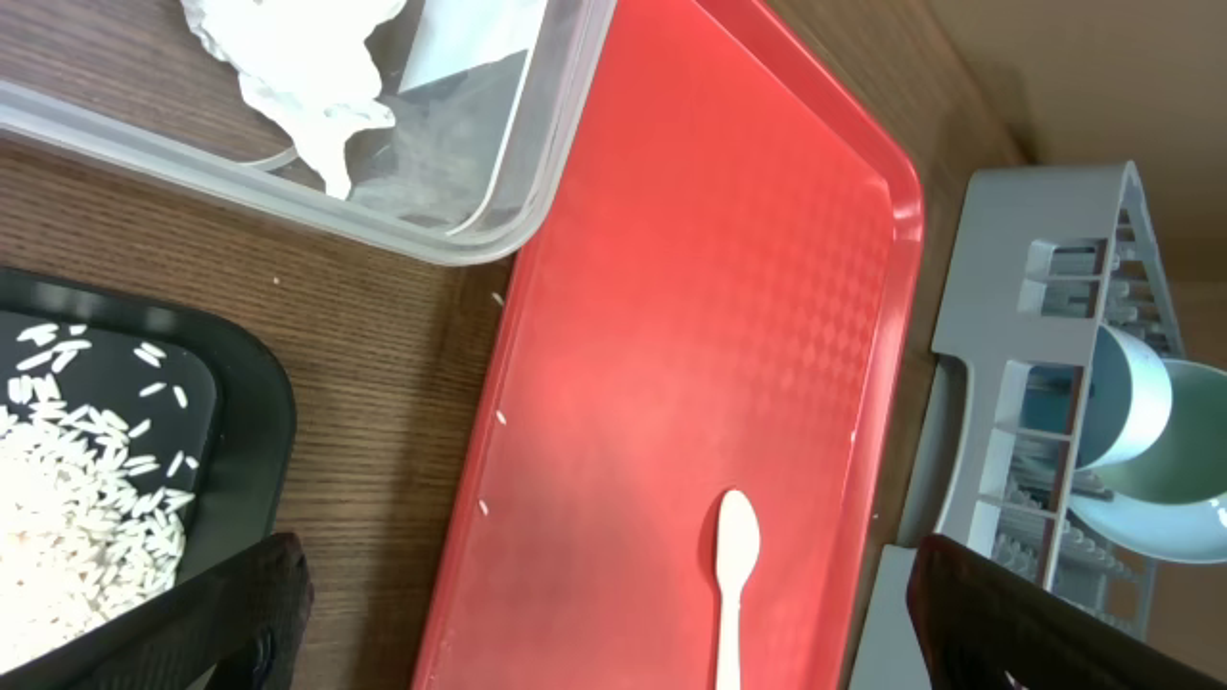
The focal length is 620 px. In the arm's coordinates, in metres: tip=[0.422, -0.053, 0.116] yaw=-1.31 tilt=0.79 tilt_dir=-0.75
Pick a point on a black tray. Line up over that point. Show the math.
Black tray: pixel (236, 422)
Where the gripper would land: (342, 429)
Gap right in the image ≈ -0.030 m
Gap up in the image ≈ 0.007 m
Image right, in the arm's axes = (cos(yaw), sin(yaw)) = (cos(-1.31), sin(-1.31)) = (0.258, -0.966)
Image up, in the arm's axes = (-sin(yaw), cos(yaw)) = (0.966, 0.258)
Move = gap right · image right + gap up · image up = -0.030 · (0.258, -0.966) + 0.007 · (0.966, 0.258) = (-0.001, 0.031) m
New position = tip + move = (0.422, -0.053) + (-0.001, 0.031) = (0.421, -0.022) m
Distance to move = √((-0.001)² + 0.031²) = 0.031 m
Lined up before the move (within 0.02 m)? 0.031 ≥ 0.02, so no
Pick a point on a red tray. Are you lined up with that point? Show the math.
Red tray: pixel (696, 363)
Where the gripper would land: (342, 429)
Gap right in the image ≈ 0.162 m
Gap up in the image ≈ 0.011 m
Image right, in the arm's axes = (cos(yaw), sin(yaw)) = (cos(-1.31), sin(-1.31)) = (0.258, -0.966)
Image up, in the arm's axes = (-sin(yaw), cos(yaw)) = (0.966, 0.258)
Move = gap right · image right + gap up · image up = 0.162 · (0.258, -0.966) + 0.011 · (0.966, 0.258) = (0.052, -0.154) m
New position = tip + move = (0.422, -0.053) + (0.052, -0.154) = (0.474, -0.207) m
Distance to move = √(0.052² + (-0.154)²) = 0.163 m
Lined up (within 0.02 m)? 0.163 ≥ 0.02, so no
